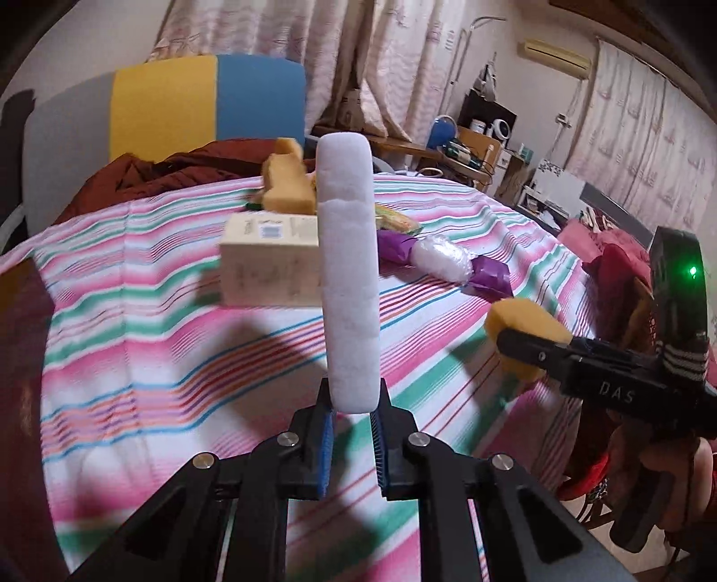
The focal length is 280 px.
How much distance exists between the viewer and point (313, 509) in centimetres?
10.4

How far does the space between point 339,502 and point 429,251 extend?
8.61 inches

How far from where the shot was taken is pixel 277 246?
0.547ft

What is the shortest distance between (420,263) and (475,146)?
2.237 metres

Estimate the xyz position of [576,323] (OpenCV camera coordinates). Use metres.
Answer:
(0.296, 0.014, 0.274)

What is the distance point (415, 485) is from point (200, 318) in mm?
172

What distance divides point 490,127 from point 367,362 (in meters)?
2.702

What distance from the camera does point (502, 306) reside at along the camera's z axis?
0.594 ft

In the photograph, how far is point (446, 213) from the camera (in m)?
0.463

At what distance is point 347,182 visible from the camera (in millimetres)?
75

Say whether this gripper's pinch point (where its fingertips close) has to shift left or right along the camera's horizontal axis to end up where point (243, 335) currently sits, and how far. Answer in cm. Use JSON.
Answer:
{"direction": "left", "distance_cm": 7.1}

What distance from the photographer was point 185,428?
0.119 metres

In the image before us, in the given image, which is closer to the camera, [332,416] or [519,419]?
[332,416]

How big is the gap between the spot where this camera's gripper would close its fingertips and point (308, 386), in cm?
3.6

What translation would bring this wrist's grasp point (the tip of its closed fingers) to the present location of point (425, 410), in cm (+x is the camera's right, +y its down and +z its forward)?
(4.4, 2.4, 2.6)

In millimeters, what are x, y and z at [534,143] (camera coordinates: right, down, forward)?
(1905, -1776, 2003)

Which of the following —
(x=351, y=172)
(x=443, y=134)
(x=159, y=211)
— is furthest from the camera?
(x=443, y=134)

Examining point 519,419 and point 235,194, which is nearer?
point 519,419

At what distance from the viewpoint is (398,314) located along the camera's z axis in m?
0.218

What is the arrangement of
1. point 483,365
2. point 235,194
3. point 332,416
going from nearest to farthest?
1. point 332,416
2. point 483,365
3. point 235,194

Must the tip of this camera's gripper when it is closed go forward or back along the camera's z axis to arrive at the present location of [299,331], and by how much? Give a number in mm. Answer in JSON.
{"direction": "forward", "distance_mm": 53}

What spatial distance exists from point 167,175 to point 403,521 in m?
0.607

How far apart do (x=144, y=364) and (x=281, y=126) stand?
104.2cm

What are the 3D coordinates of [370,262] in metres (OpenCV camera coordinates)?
(0.005, -0.015, 0.081)

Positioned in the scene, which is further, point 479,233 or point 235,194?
point 479,233

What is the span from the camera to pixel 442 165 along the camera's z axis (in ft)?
5.422

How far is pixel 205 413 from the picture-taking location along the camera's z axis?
0.128 m
